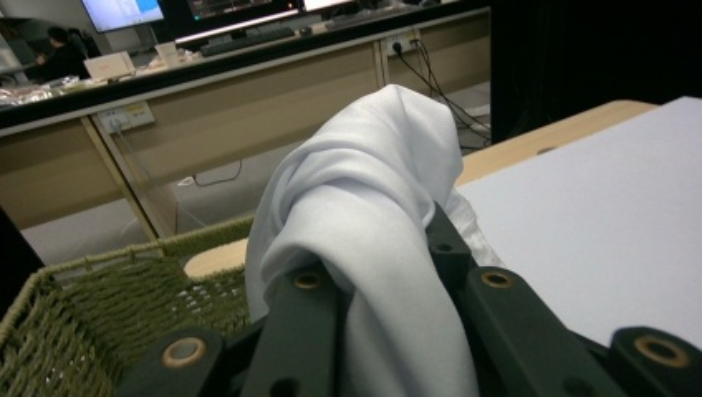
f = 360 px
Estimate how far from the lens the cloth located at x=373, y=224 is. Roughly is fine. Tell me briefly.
It's about 8 cm away.
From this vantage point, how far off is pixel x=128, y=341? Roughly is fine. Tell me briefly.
It's about 30 cm away.
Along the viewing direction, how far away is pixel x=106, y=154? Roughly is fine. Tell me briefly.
The camera is 146 cm from pixel x=106, y=154.
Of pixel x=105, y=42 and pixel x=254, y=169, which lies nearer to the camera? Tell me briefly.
Pixel x=254, y=169 is nearer the lens.
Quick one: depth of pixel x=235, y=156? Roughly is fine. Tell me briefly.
Its depth is about 177 cm.
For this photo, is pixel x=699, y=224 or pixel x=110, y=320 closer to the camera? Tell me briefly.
Pixel x=110, y=320 is closest.
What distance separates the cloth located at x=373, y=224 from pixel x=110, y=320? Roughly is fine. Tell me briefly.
They're about 31 cm apart.
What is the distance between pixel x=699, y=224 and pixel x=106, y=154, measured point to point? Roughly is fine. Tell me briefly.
About 175 cm, straight-line.
